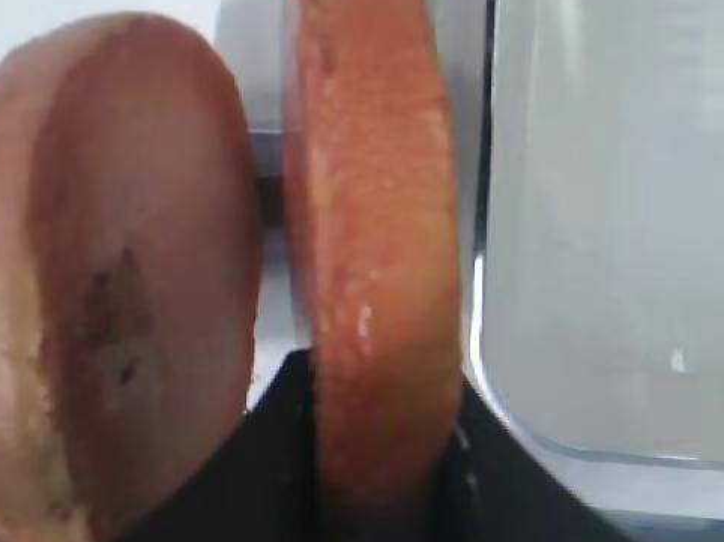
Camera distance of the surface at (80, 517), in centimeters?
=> 10.7
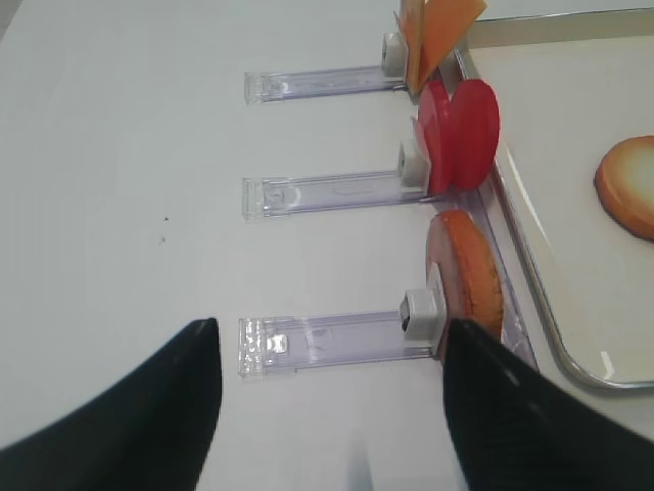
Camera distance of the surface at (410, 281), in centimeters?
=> 36.0
